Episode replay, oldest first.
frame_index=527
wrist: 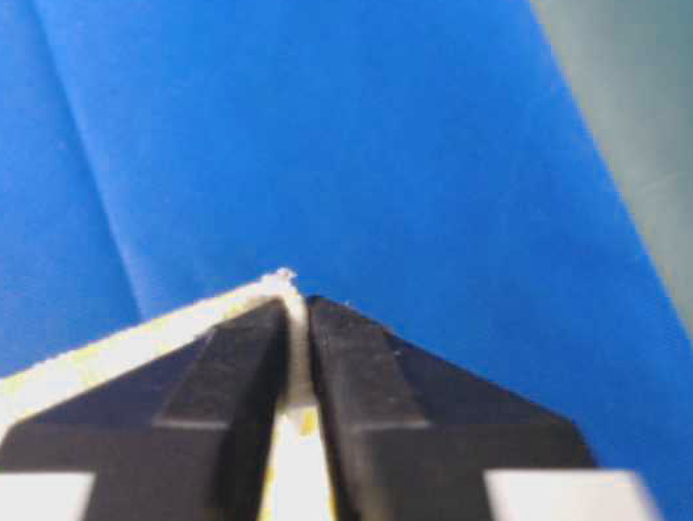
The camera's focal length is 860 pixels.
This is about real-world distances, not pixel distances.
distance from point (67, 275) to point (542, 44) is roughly 17.9cm
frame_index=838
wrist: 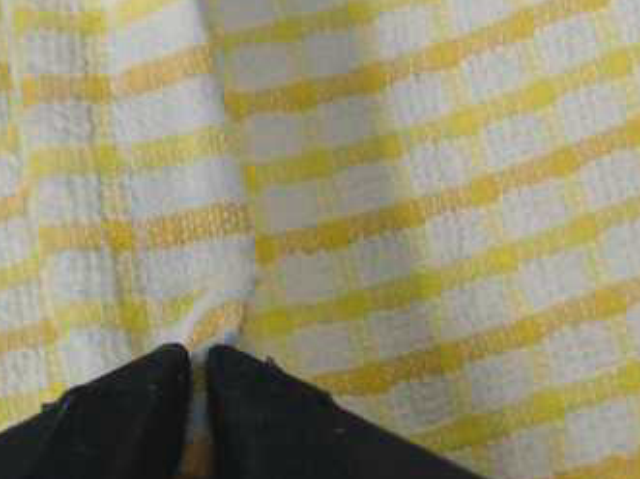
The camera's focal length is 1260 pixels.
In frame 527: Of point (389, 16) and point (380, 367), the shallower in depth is point (380, 367).
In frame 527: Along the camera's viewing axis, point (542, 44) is 30.3cm out.
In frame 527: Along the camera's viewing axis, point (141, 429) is 8.4cm out.
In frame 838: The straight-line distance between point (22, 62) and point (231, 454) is 12.1cm.
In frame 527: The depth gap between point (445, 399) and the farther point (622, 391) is 17.0cm.
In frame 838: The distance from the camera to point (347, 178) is 22.2cm.
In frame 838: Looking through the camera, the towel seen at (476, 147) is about 22.1cm away.
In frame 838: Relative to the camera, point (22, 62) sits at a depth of 21.9cm.
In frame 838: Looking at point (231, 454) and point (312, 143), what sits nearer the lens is point (231, 454).
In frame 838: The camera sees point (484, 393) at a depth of 20.4cm.
